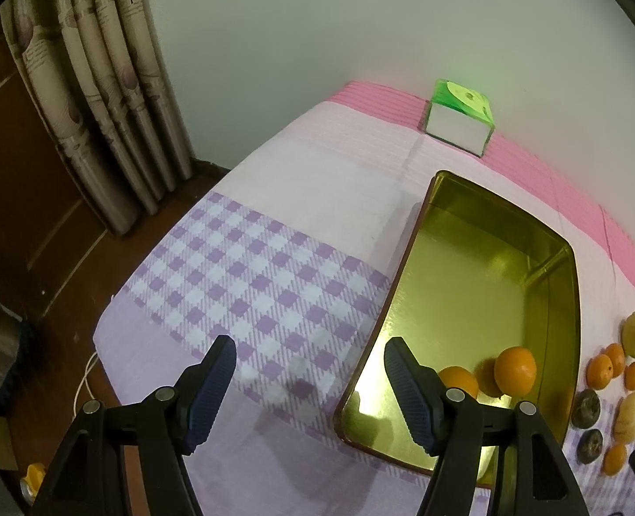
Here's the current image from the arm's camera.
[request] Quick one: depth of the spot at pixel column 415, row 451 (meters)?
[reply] I'd say 0.147 meters.
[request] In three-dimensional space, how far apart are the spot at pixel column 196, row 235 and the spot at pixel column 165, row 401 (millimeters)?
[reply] Looks like 199 millimeters.
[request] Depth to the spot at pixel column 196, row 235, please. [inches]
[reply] The camera is 9.4 inches from the spot at pixel column 196, row 235.
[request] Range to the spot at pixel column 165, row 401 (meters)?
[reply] Looks like 0.064 meters.
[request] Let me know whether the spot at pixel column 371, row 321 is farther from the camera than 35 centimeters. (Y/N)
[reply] N
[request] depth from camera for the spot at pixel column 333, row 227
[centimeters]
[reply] The depth is 24.7 centimeters.
